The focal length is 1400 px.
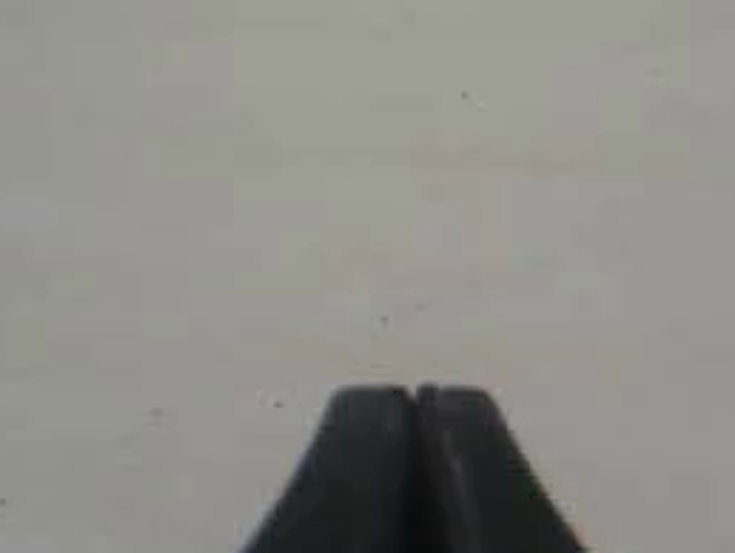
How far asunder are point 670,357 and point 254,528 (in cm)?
12.1

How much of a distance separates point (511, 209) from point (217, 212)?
0.09 meters

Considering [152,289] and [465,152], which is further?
[465,152]

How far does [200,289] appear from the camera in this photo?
15.63 inches

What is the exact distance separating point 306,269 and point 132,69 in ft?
0.40

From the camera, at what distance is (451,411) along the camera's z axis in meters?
0.11

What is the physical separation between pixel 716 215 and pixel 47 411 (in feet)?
0.66

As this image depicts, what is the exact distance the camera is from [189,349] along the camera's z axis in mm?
380

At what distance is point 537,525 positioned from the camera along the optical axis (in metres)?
0.09

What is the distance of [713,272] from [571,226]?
4.4 centimetres

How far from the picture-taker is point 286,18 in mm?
506

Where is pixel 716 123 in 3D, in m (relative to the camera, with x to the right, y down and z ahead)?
(0.115, -0.050, 0.457)

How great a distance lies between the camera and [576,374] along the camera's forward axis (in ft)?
1.23

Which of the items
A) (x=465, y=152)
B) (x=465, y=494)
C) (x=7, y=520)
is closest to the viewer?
(x=465, y=494)

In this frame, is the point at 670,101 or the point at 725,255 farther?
the point at 670,101

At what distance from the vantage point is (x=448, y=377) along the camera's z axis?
0.37m

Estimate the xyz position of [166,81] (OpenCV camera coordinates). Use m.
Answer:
(-0.068, -0.066, 0.474)

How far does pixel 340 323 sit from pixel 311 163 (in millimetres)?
73

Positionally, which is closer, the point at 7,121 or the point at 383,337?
the point at 383,337

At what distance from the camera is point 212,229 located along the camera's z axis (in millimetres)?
416

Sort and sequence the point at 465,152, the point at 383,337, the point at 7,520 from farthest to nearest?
1. the point at 465,152
2. the point at 383,337
3. the point at 7,520

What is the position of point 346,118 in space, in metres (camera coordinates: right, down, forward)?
(-0.007, -0.052, 0.459)

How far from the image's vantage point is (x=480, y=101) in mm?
466
